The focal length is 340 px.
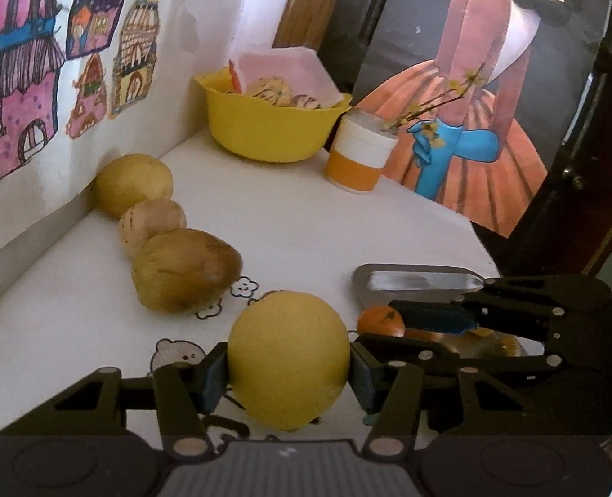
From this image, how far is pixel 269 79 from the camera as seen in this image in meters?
0.355

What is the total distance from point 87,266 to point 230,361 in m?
0.144

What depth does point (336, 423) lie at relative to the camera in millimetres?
170

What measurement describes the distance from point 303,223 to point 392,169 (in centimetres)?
54.3

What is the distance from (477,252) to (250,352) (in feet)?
1.420

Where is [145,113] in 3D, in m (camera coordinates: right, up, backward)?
(-0.156, 0.136, -0.282)

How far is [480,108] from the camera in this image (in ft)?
2.268

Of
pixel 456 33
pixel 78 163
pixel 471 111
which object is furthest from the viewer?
pixel 471 111

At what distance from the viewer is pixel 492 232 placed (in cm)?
87.5

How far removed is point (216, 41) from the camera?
0.407 meters

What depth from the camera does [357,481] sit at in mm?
46

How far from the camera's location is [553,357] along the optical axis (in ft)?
0.364

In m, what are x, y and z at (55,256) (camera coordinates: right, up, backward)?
(-0.180, -0.003, -0.190)

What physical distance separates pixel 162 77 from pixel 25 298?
0.252 meters

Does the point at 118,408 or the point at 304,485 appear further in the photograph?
the point at 118,408

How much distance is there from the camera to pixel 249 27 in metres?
0.466

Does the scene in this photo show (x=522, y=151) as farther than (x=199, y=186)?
Yes
